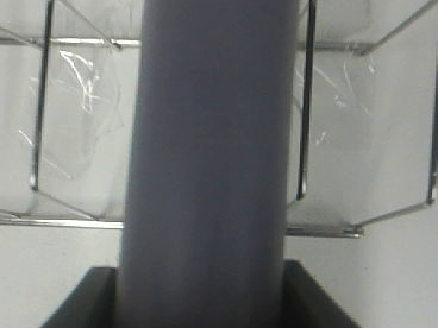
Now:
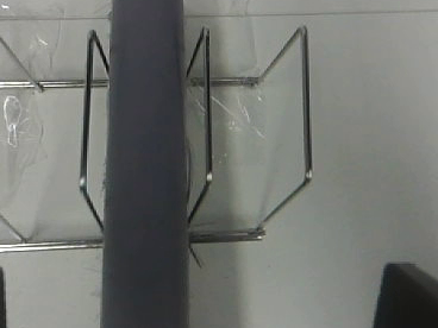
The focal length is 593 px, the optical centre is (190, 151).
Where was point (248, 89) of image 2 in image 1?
[358, 57]
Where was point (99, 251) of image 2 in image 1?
hidden
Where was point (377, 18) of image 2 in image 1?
out of view
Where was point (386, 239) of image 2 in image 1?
out of view
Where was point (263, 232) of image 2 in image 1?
[362, 231]
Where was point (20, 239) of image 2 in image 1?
[91, 218]
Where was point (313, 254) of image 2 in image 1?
[421, 259]
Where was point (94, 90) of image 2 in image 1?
hidden
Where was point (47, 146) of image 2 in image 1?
[123, 114]
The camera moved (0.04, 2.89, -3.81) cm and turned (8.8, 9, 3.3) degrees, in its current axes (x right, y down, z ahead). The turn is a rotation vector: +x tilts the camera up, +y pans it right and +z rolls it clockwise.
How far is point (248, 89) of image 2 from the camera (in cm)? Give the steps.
In image 1: (358, 57)
Lens distortion: small
Without the rotation = (358, 57) rotated by (-8.8, -9, -3.3) degrees = (256, 144)
Parallax in y = 144 - 89 = 55 px
Pixels from centre = 144 - 151 = -7 px
Depth = (focal length * move down - pixels from centre * move ahead) / parallax = (593 * 2.89 - (-7) * (-3.81)) / 55 = (1713.77 - 26.67) / 55 = 1687.1 / 55 = 30.7 cm
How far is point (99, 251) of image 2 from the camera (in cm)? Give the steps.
In image 1: hidden, so can't triangulate
Estimated depth ≈ 28.4 cm
